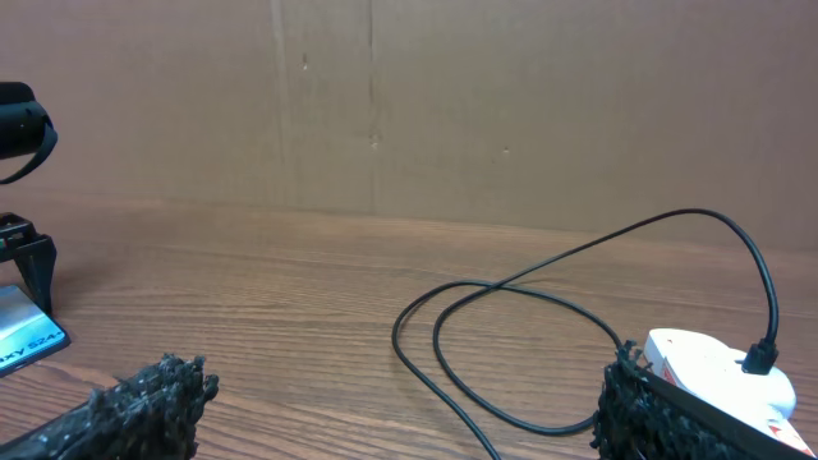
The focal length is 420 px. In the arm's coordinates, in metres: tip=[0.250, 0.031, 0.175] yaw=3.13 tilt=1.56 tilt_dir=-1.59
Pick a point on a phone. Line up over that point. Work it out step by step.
Phone: at (35, 337)
Where the gripper would land: below the picture
Error right in the picture ≈ -0.339 m
Error up in the picture ≈ 0.226 m
Picture right, in the arm's axes = (cos(yaw), sin(yaw)) = (cos(3.13), sin(3.13)) = (-1.000, 0.012)
Picture up, in the arm's axes = (-sin(yaw), cos(yaw)) = (-0.012, -1.000)
Move = error right × picture right + error up × picture up = -0.339 × (-1.000, 0.012) + 0.226 × (-0.012, -1.000) = (0.336, -0.230) m
Goal = tip + move = (0.250, 0.031) + (0.336, -0.230) = (0.586, -0.199) m
Length of the move = √(0.336² + (-0.230)²) = 0.407 m
Already lined up (within 0.02 m)? 0.407 ≥ 0.02, so no
